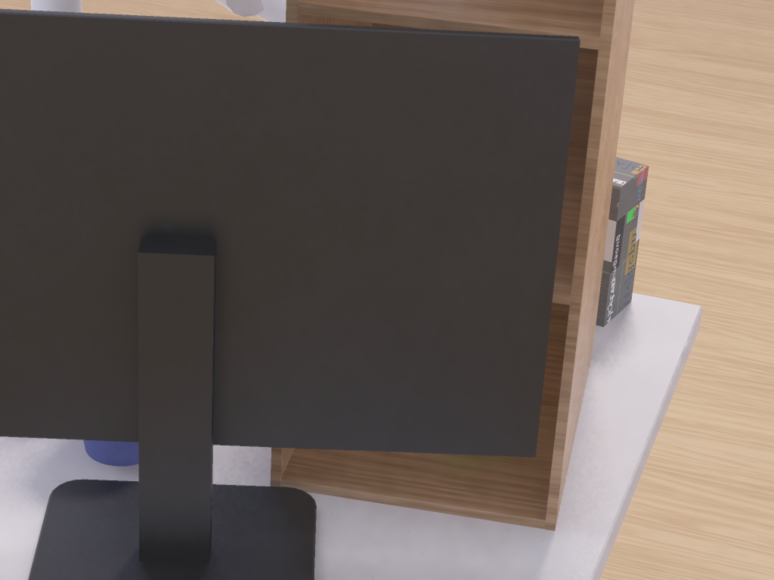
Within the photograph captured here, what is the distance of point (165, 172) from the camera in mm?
1376

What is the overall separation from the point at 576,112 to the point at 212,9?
9.699ft

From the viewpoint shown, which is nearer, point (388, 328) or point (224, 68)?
point (224, 68)

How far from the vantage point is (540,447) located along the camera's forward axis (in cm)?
168.5

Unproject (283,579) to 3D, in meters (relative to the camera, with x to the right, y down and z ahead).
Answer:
(-0.081, 0.225, 1.488)

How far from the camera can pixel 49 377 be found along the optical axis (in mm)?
1452

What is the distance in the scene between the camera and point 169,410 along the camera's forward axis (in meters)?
1.436

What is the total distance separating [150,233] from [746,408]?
182.5 cm

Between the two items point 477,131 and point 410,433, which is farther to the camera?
point 410,433

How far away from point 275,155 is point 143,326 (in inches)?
6.34

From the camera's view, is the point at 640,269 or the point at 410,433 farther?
the point at 640,269

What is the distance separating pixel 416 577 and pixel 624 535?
48.88 inches

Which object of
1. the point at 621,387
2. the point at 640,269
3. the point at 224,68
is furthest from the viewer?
the point at 640,269

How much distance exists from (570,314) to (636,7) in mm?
3412

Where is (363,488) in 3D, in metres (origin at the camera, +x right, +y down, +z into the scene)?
(-0.020, 0.168, 1.610)

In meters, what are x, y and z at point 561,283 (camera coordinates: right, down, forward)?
(0.137, -0.005, 1.504)

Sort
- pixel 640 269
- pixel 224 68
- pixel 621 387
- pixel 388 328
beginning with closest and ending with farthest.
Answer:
1. pixel 224 68
2. pixel 388 328
3. pixel 621 387
4. pixel 640 269

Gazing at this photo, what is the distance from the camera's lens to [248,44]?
1332 mm

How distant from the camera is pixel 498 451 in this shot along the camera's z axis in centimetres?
148.8

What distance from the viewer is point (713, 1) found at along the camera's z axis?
4.869 metres

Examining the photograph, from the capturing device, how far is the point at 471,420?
147.5 centimetres

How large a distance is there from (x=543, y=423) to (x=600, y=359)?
155mm

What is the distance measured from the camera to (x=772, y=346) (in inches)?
127.54
